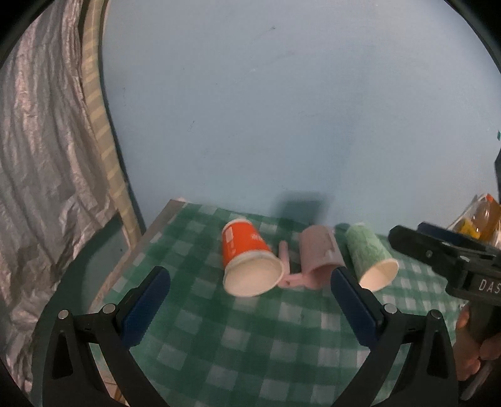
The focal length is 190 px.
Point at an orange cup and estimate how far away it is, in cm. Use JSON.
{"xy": [246, 255], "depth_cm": 24.1}
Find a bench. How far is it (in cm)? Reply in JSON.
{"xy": [250, 344], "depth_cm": 21.3}
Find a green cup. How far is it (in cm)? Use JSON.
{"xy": [369, 250], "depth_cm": 28.5}
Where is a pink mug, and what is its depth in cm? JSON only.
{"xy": [316, 257], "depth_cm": 27.2}
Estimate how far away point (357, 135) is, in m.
0.30
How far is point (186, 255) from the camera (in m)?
0.32
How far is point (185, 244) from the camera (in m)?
0.34
